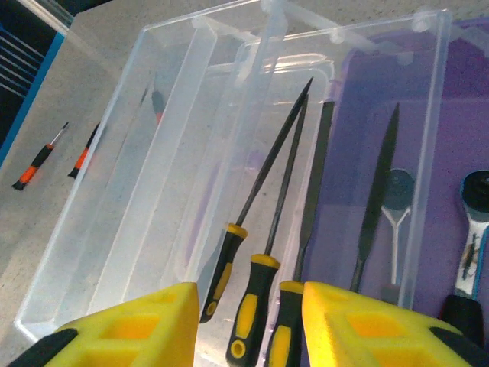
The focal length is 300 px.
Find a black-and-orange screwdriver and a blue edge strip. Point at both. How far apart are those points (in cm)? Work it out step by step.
Black-and-orange screwdriver: at (43, 154), depth ≈ 50.8 cm
Blue edge strip: at (58, 40), depth ≈ 70.3 cm
Gap across the image ≈ 30.9 cm
Depth gap = 70.3 - 50.8 = 19.5 cm
Straight-line distance = √(gap across the image² + depth gap²) = √(30.9² + 19.5²) = 36.5 cm
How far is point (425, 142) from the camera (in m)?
0.137
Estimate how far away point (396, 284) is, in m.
0.206
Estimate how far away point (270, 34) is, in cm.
17.5
